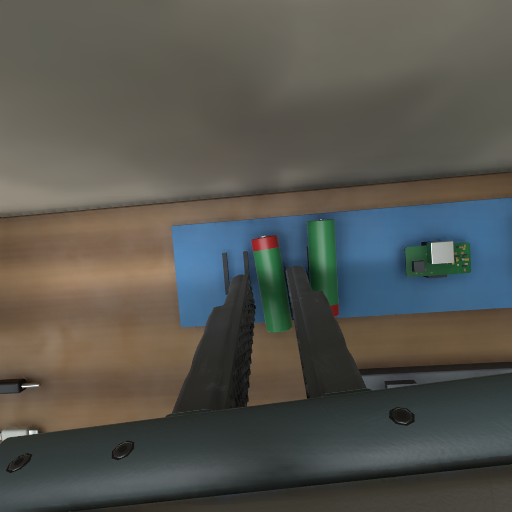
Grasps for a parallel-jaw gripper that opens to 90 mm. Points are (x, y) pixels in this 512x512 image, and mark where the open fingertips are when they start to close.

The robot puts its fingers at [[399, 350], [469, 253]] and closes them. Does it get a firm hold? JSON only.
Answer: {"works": false, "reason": "slips"}

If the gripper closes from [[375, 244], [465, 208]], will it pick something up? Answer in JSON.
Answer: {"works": false, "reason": "slips"}

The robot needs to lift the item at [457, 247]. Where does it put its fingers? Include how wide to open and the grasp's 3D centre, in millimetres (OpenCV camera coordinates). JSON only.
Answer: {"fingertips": [[433, 224], [433, 293]], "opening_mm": 47, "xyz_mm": [120, 2, 219]}

